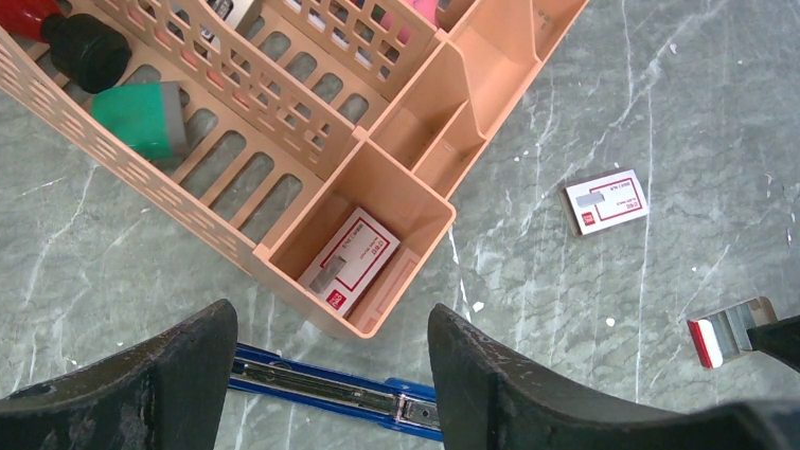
Which of the loose box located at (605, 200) or the stapler is nearest the gripper's fingertips?

The stapler.

